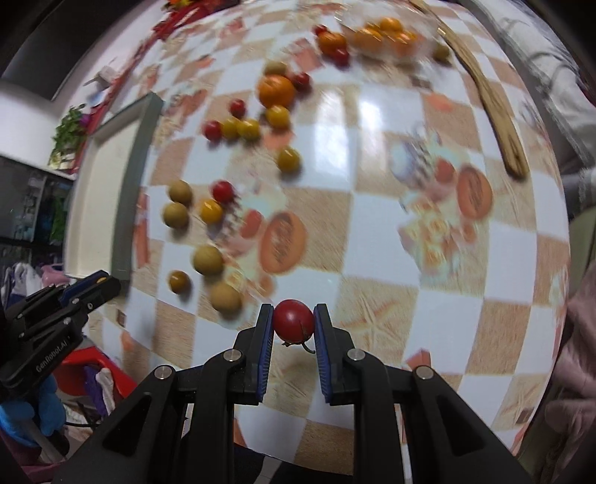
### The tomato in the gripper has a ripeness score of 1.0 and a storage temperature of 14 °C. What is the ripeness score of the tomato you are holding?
1.0

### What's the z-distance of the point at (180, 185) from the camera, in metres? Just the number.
0.207

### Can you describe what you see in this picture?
A black gripper holds a small red tomato over a table with a checkered, patterned cloth, where small round fruits in red, orange, yellow and green-brown are scattered near a tray, a clear bowl and a long wooden utensil.

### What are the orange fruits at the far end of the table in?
A clear bowl

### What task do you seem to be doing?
Picking up and sorting small fruits

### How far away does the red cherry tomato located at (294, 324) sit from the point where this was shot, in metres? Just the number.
0.105

